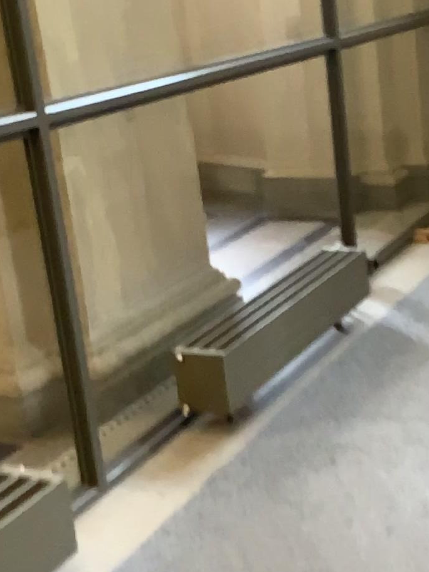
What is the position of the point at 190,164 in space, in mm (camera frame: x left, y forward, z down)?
(99, 4183, -512)

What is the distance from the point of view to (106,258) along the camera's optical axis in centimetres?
366

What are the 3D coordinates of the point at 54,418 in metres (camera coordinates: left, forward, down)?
(0.55, 3.55, 0.46)

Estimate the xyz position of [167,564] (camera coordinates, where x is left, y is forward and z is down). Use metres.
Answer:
(0.12, 2.63, 0.72)

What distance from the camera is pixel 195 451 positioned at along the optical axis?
3.21m

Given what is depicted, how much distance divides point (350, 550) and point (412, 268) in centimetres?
243

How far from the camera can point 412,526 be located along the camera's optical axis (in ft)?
8.61

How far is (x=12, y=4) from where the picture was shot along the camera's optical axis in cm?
288

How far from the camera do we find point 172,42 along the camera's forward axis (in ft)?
13.0

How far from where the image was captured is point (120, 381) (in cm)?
367

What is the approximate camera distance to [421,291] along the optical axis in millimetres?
4447

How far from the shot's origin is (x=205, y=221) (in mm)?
4826

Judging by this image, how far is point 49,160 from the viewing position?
9.09ft
